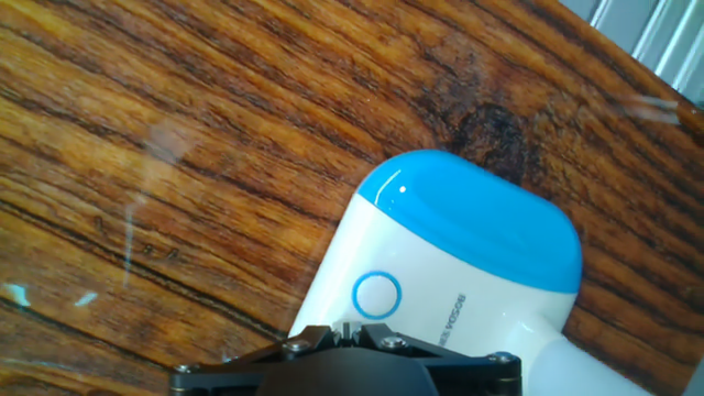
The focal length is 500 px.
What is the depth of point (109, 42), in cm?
23.8
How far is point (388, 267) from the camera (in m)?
0.261
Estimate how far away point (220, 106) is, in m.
0.256
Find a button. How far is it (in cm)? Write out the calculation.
Location: (377, 287)
Endpoints: (352, 295), (400, 295)
Span in the image = 400 - 352 = 48 px
True span: about 2.6 cm
Depth = focal length * true span / span in the image = 500 * 2.6 / 48 = 27.1 cm
